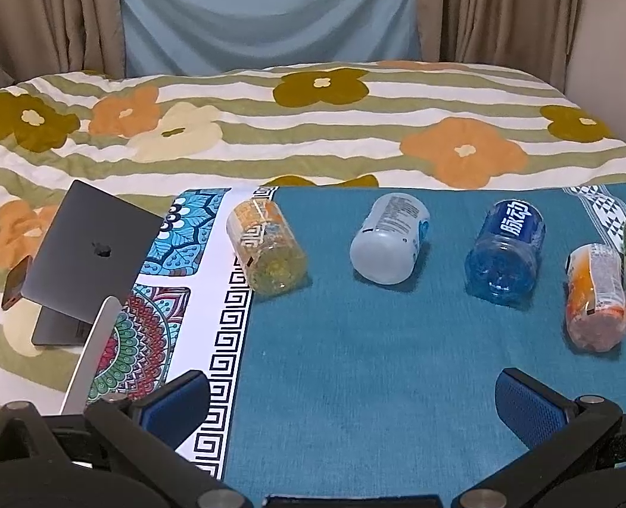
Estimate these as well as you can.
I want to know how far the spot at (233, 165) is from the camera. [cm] roughly 94.1 cm
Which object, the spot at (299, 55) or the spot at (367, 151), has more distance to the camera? the spot at (299, 55)
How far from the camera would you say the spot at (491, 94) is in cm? roughly 112.2 cm
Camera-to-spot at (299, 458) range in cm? roughly 29.5 cm
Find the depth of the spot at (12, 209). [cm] roughly 85.9 cm
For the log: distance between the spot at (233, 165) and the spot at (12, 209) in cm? roughly 54.0 cm
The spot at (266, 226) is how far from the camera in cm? roughly 39.7 cm
